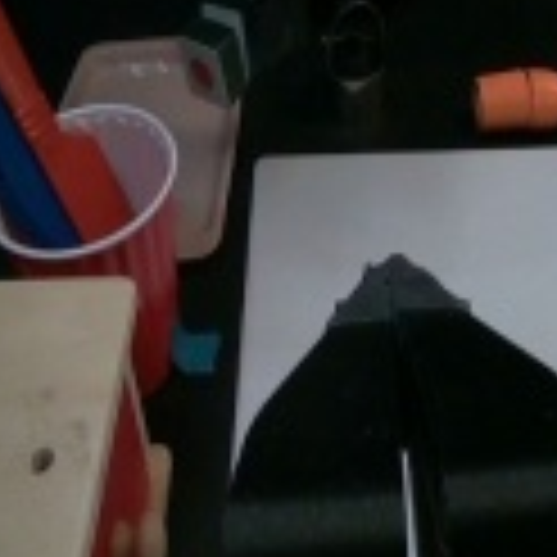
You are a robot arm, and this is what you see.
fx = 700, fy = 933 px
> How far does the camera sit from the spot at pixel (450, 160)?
53.2 centimetres.
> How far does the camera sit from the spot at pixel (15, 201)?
37.9 centimetres.
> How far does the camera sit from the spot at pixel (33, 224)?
37.9 centimetres.
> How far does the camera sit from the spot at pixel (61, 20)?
72.0 centimetres.
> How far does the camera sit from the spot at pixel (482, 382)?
9.3 centimetres.
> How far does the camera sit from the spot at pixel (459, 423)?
8.8 centimetres.
